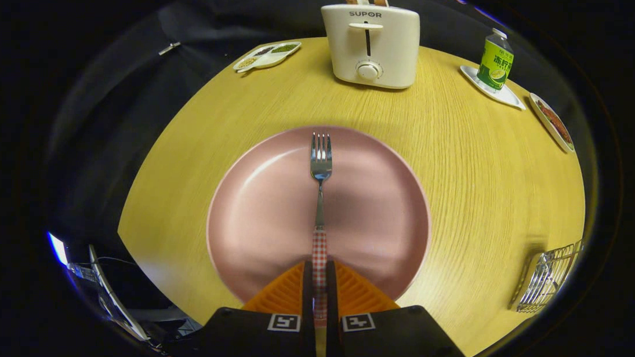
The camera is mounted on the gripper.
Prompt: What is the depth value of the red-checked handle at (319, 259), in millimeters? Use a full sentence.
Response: From the viewpoint of this photo, the red-checked handle at (319, 259) is 140 mm away.

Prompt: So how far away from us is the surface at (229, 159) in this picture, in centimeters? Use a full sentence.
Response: From the lens, the surface at (229, 159) is about 23.7 cm away.

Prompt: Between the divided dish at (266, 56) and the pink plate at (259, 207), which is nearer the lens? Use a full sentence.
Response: The nearer to the camera, of the pink plate at (259, 207) and the divided dish at (266, 56), is the pink plate.

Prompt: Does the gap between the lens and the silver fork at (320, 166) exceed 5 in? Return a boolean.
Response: true

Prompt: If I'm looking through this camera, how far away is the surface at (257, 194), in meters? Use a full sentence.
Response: In this image, the depth of the surface at (257, 194) is roughly 0.189 m.

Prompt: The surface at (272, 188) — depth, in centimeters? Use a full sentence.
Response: The estimated depth of the surface at (272, 188) from the camera is 19.1 cm.

